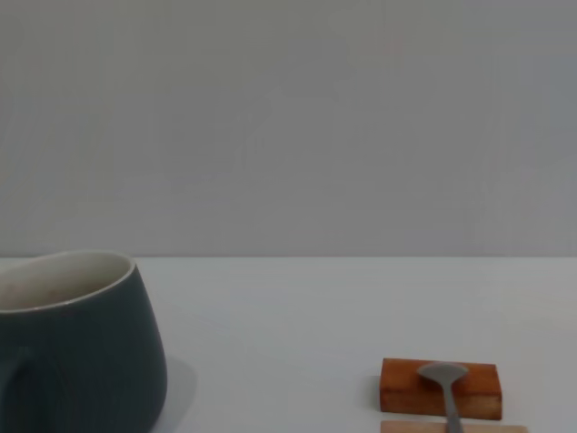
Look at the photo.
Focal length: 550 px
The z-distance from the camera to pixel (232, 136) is 49.0 cm.
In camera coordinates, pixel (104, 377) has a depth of 25.5 cm.
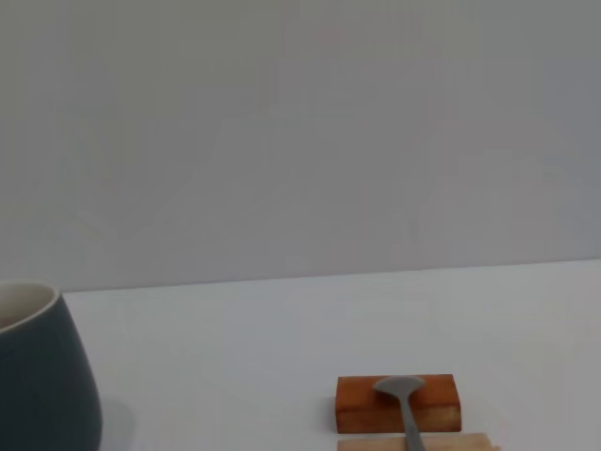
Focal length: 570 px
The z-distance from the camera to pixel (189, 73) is 45.6 cm.
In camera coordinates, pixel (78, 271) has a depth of 51.7 cm.
